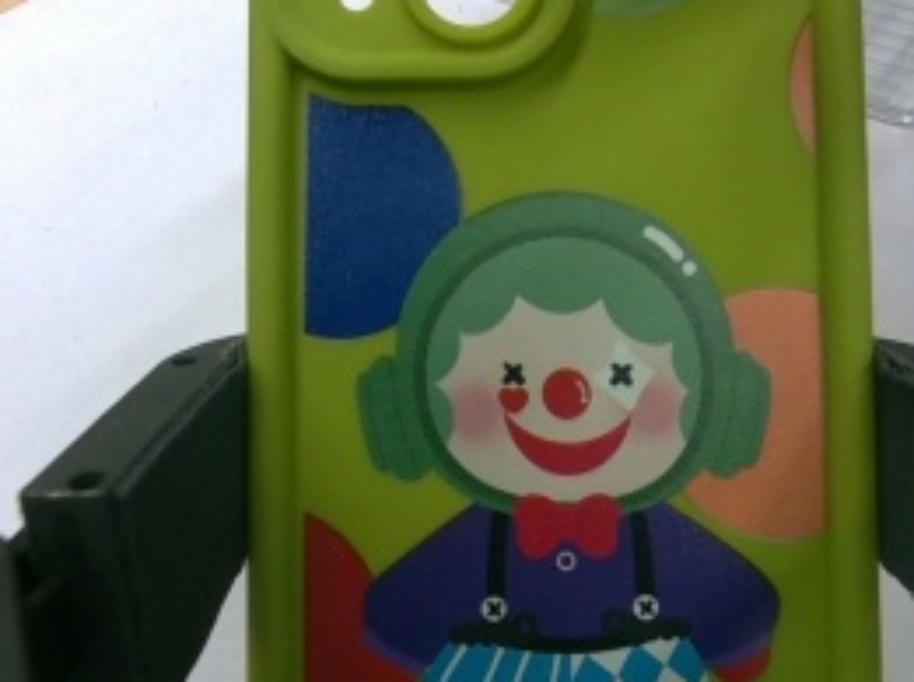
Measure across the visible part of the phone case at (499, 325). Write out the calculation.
Physical span ≈ 6.8 cm
Edge pixels: (250, 325), (866, 325)
Span in the image = 866 - 250 = 616 px
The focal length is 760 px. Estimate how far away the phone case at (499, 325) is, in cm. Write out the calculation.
Distance = focal length · physical span / span in the image = 760 · 6.8 / 616 = 8.4 cm
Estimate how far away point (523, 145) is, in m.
0.084
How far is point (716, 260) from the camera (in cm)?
8.4
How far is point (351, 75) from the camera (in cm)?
8.3
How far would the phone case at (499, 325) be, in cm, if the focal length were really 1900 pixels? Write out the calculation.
Distance = focal length · physical span / span in the image = 1900 · 6.8 / 616 = 21.0 cm
